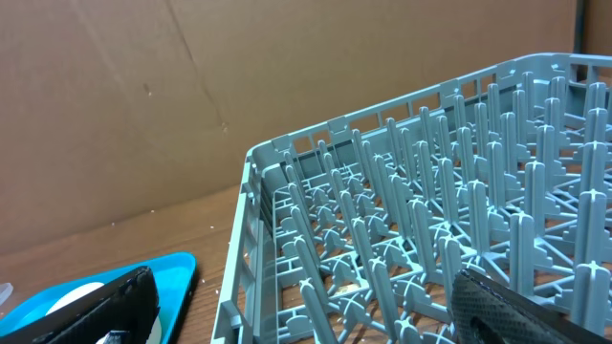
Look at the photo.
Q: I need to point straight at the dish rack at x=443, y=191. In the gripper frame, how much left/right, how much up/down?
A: Right by 14.7 centimeters, down by 8.5 centimeters
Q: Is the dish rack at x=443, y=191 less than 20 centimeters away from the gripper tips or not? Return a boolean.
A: False
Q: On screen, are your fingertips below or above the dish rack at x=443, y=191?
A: Below
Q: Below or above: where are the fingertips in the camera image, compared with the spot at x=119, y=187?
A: Below
